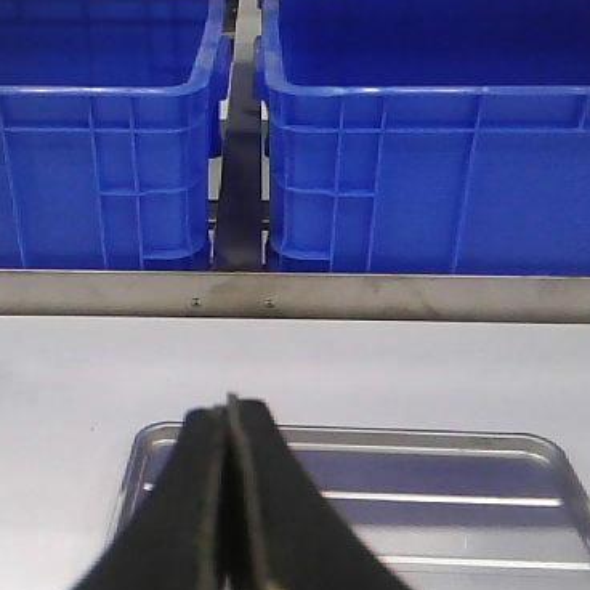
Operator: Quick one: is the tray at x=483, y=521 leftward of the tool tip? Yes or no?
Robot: No
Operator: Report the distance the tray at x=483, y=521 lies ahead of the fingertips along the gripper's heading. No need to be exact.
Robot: 22 cm
